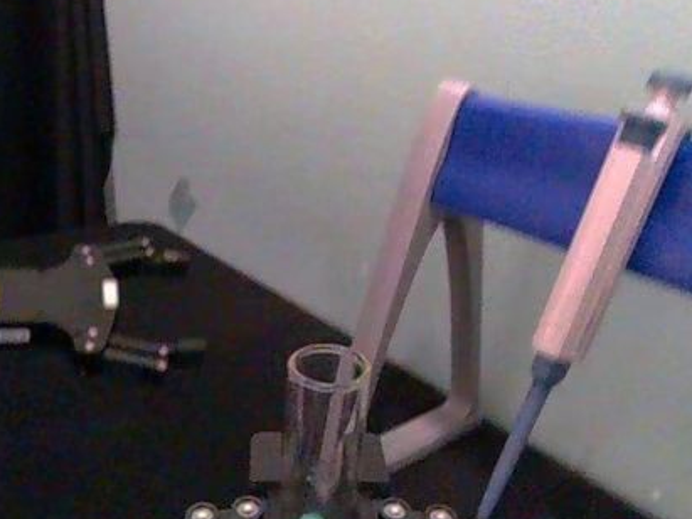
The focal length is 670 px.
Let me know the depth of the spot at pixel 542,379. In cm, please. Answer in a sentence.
The spot at pixel 542,379 lies at roughly 32.8 cm from the camera.
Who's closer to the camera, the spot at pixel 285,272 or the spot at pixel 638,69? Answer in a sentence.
Looking at the spot at pixel 285,272 and the spot at pixel 638,69, what sits nearer the lens is the spot at pixel 638,69.
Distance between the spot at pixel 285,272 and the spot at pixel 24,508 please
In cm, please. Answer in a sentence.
Measured in 3D, the distance from the spot at pixel 285,272 to the spot at pixel 24,508 is 38.9 cm.
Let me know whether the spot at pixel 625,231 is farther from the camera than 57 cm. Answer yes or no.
no
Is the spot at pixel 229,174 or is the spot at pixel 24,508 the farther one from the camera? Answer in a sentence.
Between the spot at pixel 229,174 and the spot at pixel 24,508, the one lying at greater depth is the spot at pixel 229,174.
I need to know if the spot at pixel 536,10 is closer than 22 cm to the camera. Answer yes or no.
no
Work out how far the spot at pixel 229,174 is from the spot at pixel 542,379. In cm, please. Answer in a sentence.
The direct distance between the spot at pixel 229,174 and the spot at pixel 542,379 works out to 53.0 cm.
